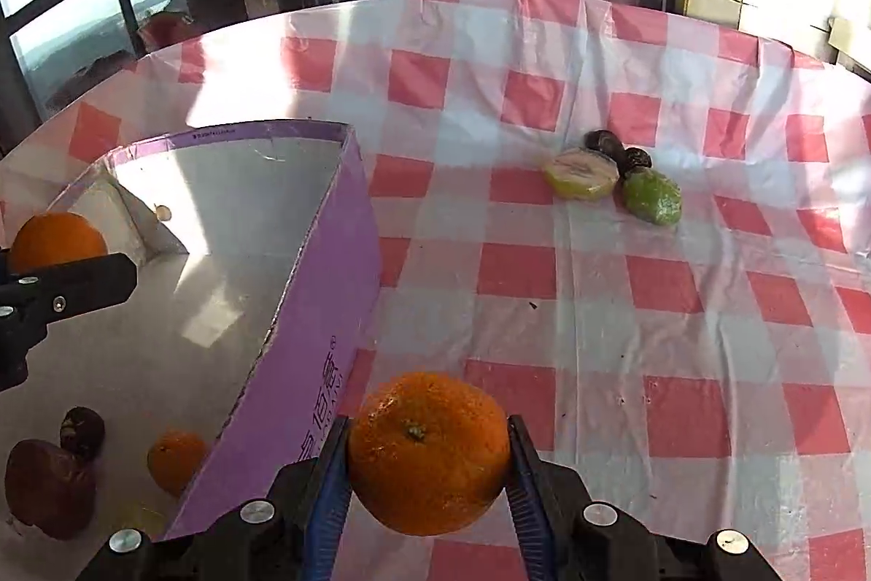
### Trimming the picture from its left side, which would disappear sooner: the small orange at x=427, y=438 or the green fruit at x=650, y=194?
the small orange

### Sweeping upward from the bottom border of the picture, would the green fruit at x=650, y=194 be reached after the small orange at x=427, y=438?
yes

### Rebuilding this photo as paper cutout layers, should the green fruit at x=650, y=194 be placed behind the small orange at x=427, y=438?
yes

### Which is horizontally closer to the left edge of the image, the small orange at x=427, y=438 or the green fruit at x=650, y=194?
the small orange

